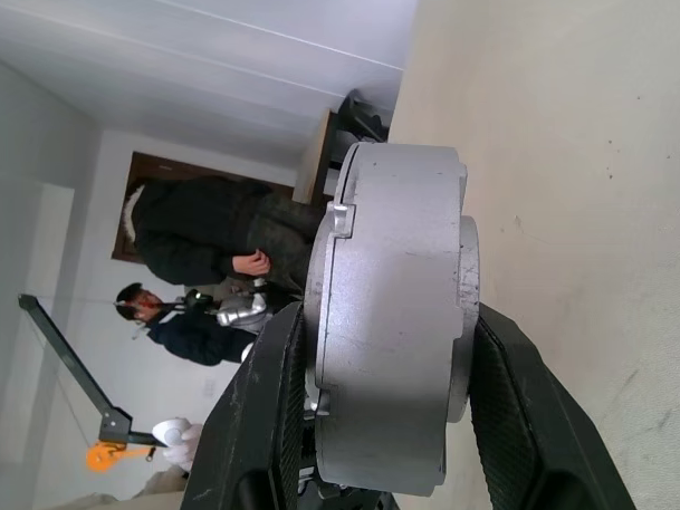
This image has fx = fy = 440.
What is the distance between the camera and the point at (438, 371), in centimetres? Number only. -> 8.1
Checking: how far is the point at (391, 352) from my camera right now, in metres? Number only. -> 0.082
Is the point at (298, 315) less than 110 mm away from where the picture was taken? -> Yes
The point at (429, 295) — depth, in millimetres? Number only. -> 83
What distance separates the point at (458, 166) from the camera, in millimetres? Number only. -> 96
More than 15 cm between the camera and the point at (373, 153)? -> No
